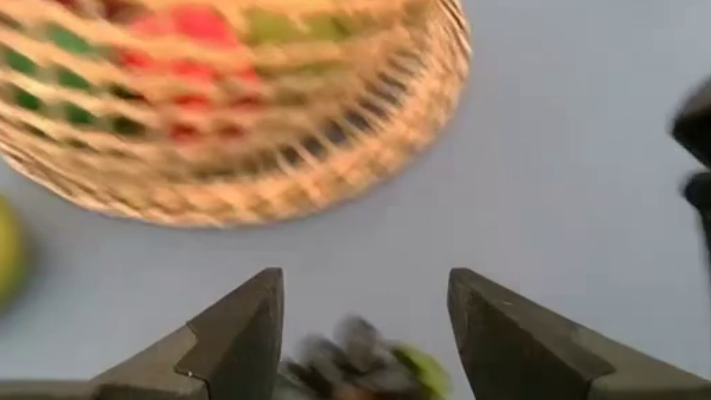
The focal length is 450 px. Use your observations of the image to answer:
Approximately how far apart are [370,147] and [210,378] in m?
0.248

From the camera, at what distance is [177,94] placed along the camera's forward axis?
0.200m

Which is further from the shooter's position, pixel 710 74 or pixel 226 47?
pixel 710 74

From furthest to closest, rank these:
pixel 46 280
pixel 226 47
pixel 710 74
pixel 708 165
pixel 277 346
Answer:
pixel 710 74
pixel 46 280
pixel 226 47
pixel 708 165
pixel 277 346

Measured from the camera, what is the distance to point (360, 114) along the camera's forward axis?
31.5 cm

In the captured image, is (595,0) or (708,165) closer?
(708,165)

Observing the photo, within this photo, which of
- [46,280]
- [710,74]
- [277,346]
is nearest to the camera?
[277,346]

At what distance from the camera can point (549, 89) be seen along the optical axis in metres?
0.343

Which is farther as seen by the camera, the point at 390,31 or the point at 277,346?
the point at 390,31

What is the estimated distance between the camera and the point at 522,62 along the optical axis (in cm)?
35.7

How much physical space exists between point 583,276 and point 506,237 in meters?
0.047

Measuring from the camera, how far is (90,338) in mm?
225

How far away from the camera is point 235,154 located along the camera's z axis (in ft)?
0.802

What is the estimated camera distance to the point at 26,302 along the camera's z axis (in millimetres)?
233

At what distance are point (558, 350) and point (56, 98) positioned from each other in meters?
0.224

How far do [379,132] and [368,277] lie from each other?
0.103 metres

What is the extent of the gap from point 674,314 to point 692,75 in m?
0.205

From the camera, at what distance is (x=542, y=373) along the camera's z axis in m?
0.069

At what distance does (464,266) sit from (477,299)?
0.588 feet

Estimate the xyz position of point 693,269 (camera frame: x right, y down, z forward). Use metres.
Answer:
(0.197, 0.041, 0.273)

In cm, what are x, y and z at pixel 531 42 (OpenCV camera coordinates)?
(14.0, -12.6, 37.1)

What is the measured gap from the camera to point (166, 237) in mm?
260

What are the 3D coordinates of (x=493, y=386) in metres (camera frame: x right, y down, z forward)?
(0.026, 0.035, 0.085)
